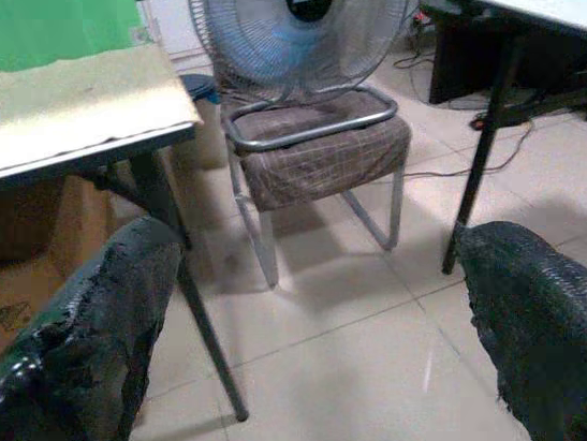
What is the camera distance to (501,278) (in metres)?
0.083

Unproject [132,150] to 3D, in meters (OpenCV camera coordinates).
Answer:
(-0.161, -0.070, 0.432)

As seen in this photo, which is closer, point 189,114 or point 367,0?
point 189,114

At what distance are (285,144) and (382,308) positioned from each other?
46.1 centimetres

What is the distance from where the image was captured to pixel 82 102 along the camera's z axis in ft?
1.717

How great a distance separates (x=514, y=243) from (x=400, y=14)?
921mm

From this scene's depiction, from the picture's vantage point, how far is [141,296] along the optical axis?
79mm

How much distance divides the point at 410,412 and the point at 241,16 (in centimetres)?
82.5

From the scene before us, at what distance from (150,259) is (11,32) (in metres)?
0.727

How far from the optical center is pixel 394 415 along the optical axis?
871 millimetres

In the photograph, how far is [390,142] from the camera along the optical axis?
0.954m

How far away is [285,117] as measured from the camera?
3.279 feet

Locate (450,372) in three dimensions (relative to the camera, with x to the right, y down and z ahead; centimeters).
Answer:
(32.6, 31.7, 92.6)

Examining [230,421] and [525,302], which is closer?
[525,302]

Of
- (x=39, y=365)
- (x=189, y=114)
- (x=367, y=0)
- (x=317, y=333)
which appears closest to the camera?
(x=39, y=365)

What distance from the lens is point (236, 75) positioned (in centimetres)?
103.2

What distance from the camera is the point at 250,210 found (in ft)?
4.472

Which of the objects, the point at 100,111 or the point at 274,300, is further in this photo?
the point at 274,300

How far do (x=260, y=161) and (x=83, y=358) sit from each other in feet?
2.780

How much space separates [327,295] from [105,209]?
57.6 cm

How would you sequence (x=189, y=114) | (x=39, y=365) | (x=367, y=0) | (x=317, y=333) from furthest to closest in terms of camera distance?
(x=317, y=333)
(x=367, y=0)
(x=189, y=114)
(x=39, y=365)

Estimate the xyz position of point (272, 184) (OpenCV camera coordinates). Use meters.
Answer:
(-0.046, -0.077, 0.917)

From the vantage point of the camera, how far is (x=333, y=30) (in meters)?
0.846
